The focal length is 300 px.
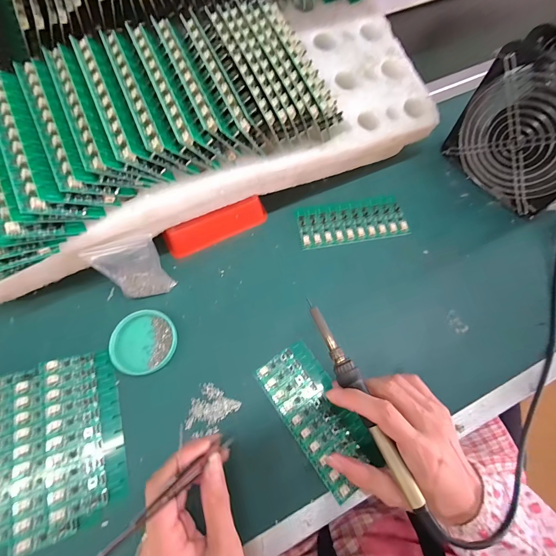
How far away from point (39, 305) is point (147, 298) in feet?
0.408

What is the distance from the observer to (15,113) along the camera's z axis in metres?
0.257

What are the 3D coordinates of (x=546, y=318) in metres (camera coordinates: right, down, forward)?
(0.302, 0.046, 0.338)

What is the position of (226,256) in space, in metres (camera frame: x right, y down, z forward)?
(-0.065, -0.027, 0.376)

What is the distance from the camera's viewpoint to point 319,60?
37.2 cm

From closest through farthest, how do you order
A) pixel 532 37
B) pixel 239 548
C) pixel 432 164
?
pixel 239 548
pixel 532 37
pixel 432 164

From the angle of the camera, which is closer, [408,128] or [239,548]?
[239,548]

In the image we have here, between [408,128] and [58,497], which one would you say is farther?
[408,128]

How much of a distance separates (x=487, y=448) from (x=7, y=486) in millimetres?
563

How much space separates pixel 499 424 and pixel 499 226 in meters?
0.292

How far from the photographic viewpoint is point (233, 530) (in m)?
0.217

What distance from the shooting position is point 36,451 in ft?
0.881

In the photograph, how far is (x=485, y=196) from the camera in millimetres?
404

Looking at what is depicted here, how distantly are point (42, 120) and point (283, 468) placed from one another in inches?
14.80

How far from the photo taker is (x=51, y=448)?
26.9 cm

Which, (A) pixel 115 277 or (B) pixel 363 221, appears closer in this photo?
(A) pixel 115 277

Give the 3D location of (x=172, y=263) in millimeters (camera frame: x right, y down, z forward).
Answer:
(-130, -18, 371)

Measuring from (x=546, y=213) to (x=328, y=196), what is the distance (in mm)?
270

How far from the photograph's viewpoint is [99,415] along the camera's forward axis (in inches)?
11.63

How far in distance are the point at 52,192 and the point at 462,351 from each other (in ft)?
1.418

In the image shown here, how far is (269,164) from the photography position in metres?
0.316

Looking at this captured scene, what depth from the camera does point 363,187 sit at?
0.413 metres

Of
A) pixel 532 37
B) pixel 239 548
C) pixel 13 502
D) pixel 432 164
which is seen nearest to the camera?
pixel 239 548
